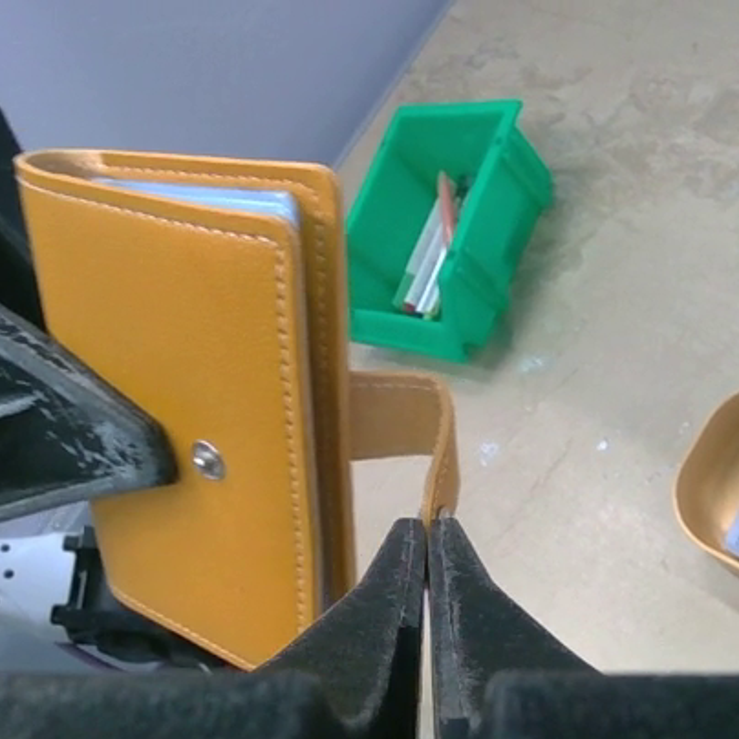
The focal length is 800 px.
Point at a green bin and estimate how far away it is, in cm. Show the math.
Pixel: (461, 138)
Edge pixels: (393, 347), (493, 102)
Span in the image = √((493 - 393)² + (347 - 102)²) = 265 px
Real span ≈ 18.7 cm
Depth = focal length · real span / span in the image = 800 · 18.7 / 265 = 56.5 cm
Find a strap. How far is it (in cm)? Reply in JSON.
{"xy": [401, 401], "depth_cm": 16.4}
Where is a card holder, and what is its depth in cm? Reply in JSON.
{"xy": [191, 288], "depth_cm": 14.0}
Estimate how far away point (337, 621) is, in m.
0.094
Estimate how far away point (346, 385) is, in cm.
14.6
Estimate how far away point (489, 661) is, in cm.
8.1
